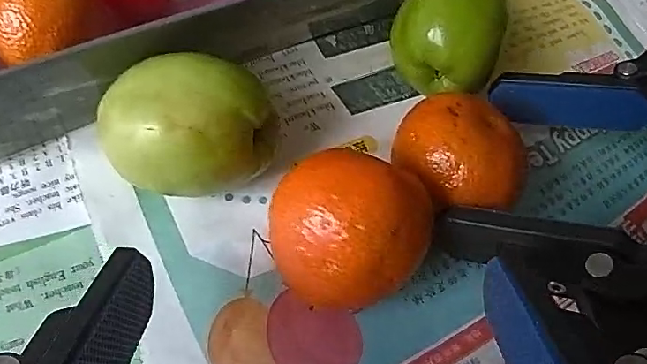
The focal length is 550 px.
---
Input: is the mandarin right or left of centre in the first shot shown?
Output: left
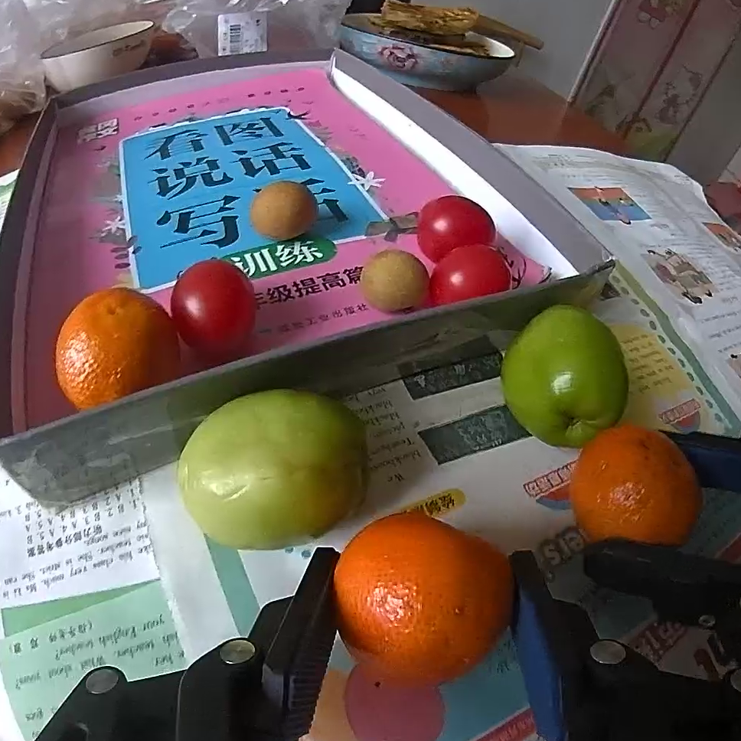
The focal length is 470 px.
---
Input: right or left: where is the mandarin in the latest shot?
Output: right
